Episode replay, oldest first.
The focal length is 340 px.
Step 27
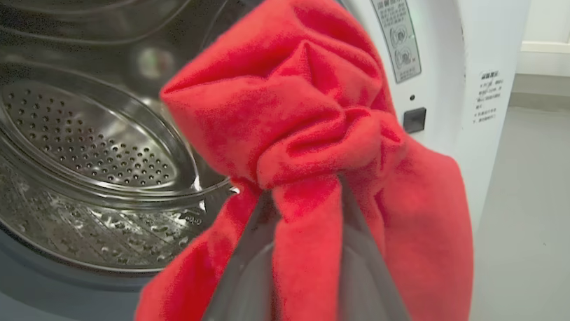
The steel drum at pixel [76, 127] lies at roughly 60.3 centimeters from the camera.
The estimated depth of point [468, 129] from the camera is 30.6 centimeters.
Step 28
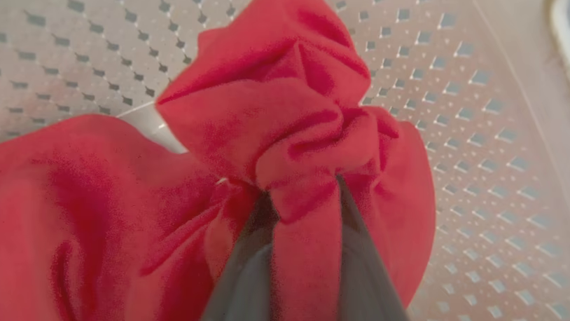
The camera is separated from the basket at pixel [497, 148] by 15.8 centimeters.
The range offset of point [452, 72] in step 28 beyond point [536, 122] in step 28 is 2.6 centimeters.
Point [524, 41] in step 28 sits 12.1 centimeters from the camera.
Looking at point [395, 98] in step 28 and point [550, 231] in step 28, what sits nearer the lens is point [550, 231] in step 28.
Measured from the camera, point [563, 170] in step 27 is 98.3 centimeters away.
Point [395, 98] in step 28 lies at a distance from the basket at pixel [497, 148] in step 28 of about 6.4 centimeters.
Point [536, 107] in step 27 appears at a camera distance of 137.4 centimeters.
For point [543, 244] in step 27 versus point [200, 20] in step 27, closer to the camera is point [200, 20] in step 27.
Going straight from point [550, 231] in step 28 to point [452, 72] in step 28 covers 8.6 centimeters.
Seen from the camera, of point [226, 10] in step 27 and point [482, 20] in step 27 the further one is point [226, 10] in step 27.
